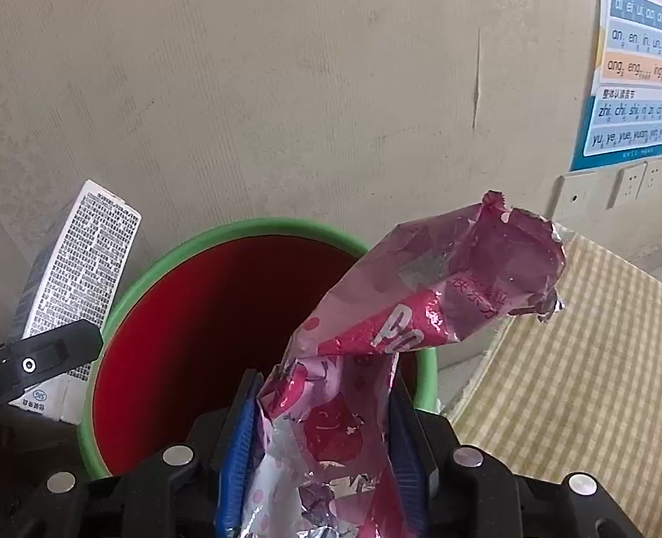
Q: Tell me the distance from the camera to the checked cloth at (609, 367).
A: 22.4 cm.
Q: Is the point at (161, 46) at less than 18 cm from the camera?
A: No.
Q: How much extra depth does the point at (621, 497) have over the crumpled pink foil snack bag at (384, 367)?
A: 5.4 cm.
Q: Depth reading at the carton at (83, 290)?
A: 15.3 cm.
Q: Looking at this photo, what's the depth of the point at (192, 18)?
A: 25.6 cm.
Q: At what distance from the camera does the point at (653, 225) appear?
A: 70.8 cm.
